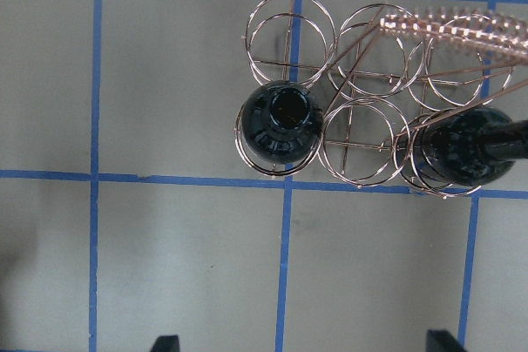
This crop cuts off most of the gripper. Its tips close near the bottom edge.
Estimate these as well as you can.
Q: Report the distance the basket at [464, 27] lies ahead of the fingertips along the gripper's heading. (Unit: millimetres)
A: 33
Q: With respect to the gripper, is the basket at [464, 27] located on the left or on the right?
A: right
